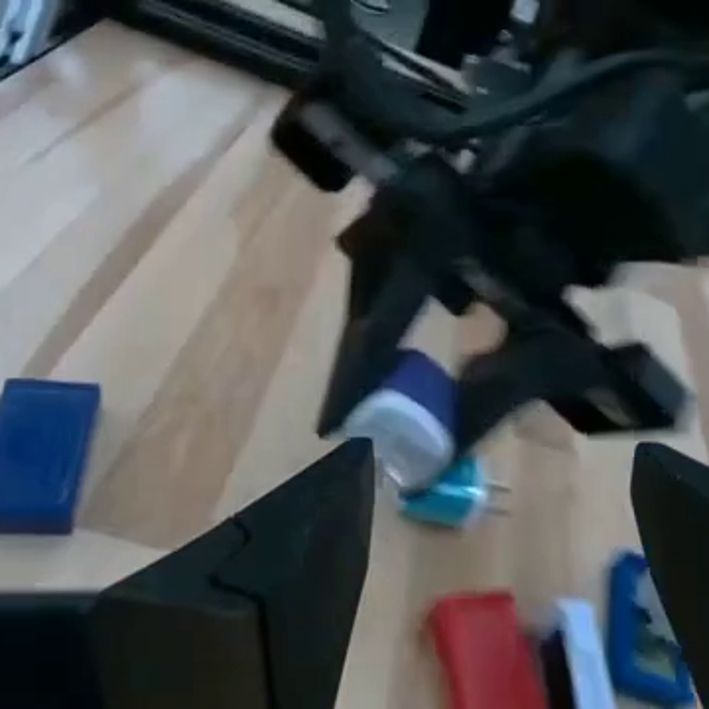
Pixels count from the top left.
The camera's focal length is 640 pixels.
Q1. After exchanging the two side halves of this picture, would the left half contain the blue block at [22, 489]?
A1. No.

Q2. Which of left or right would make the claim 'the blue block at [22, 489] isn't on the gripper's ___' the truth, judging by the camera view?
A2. Right.

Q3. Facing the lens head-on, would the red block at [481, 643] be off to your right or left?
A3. Left.

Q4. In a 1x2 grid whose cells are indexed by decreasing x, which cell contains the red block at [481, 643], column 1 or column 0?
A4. Column 0.

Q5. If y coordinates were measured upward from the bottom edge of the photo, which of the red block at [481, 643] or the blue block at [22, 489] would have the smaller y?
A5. The red block.

